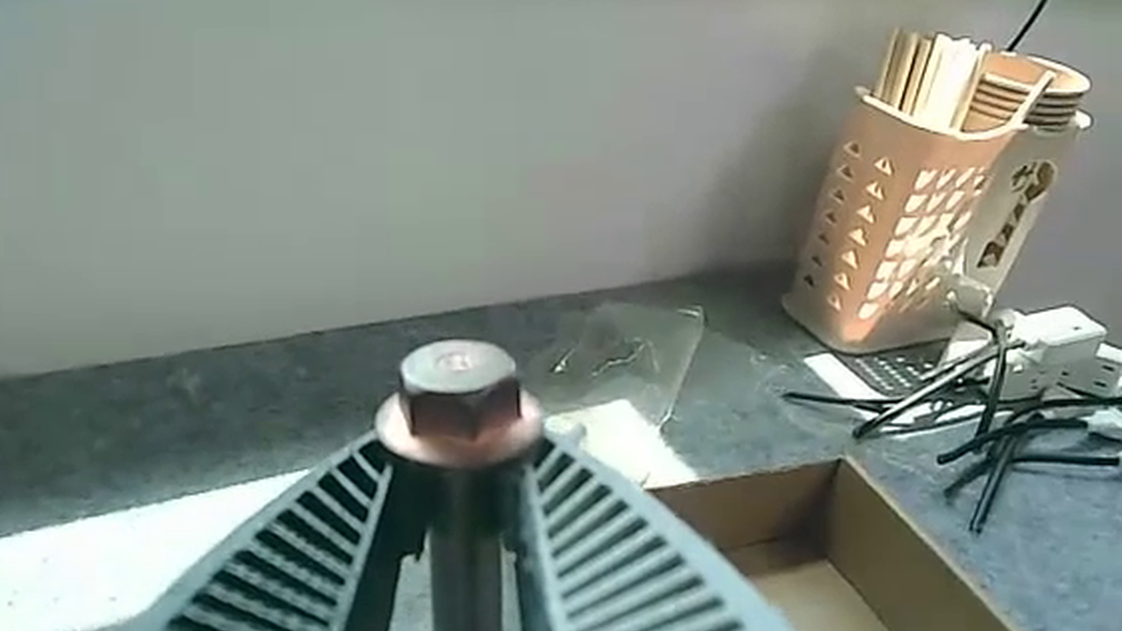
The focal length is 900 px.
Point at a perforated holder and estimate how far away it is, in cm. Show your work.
Location: (903, 184)
Edges: (856, 352), (931, 129)
Apparent size = √((931 - 856)² + (352 - 129)²) = 235 px
True size ≈ 15.2 cm
Distance from the camera = focal length × true size / apparent size = 900 × 15.2 / 235 = 58.2 cm
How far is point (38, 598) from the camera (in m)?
0.354
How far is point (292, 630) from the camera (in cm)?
9.0
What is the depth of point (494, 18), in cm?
48.0
